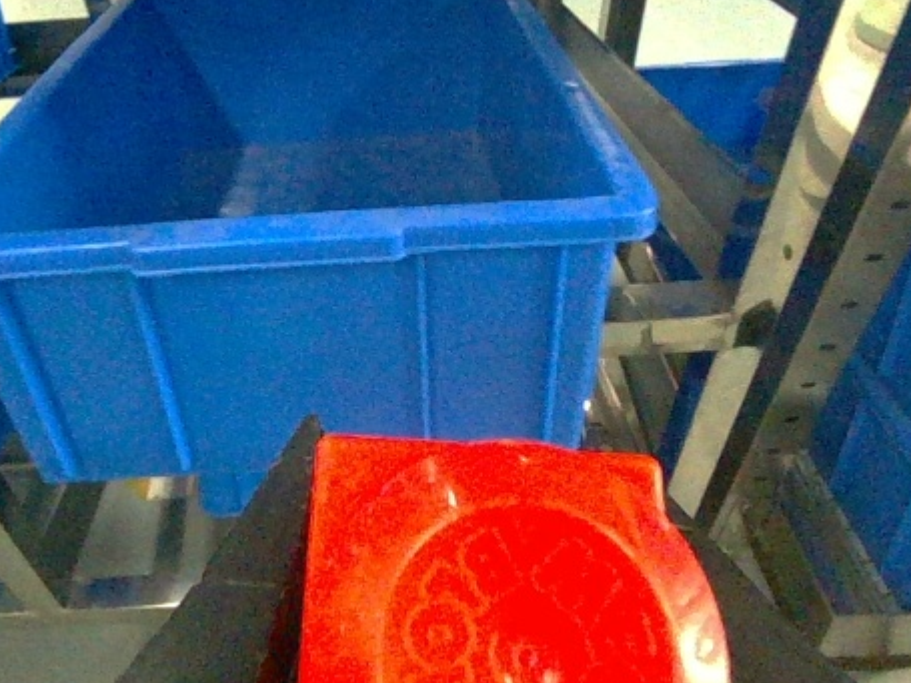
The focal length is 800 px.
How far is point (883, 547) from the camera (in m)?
0.735
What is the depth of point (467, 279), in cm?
37.1
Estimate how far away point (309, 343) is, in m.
0.391
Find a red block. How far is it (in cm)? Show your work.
Pixel: (493, 581)
Opposite edges: (303, 581), (707, 581)
Apparent size = 707 - 303 = 404 px
Real size ≈ 3.4 cm
Depth = focal length × real size / apparent size = 800 × 3.4 / 404 = 6.7 cm
